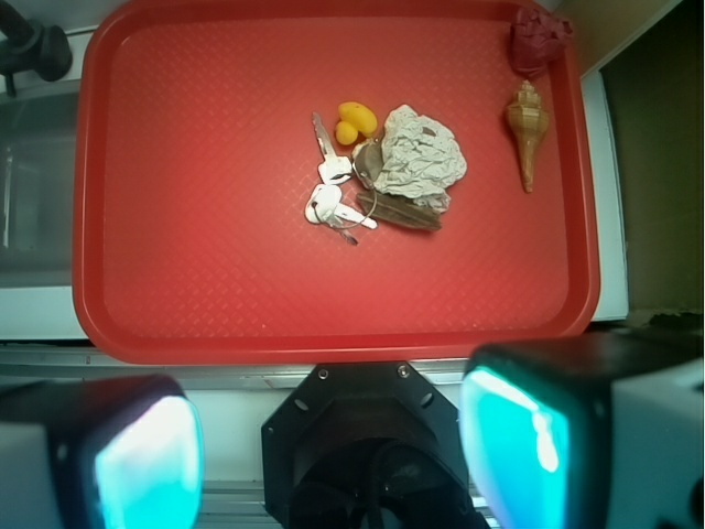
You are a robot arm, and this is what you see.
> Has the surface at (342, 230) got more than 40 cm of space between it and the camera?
no
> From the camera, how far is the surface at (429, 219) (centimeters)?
27 cm
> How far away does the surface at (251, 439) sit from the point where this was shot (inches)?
11 in
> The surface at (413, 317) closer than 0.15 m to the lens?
no
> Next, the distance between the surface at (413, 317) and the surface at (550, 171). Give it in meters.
0.17 m
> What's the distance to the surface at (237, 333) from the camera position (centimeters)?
28 cm
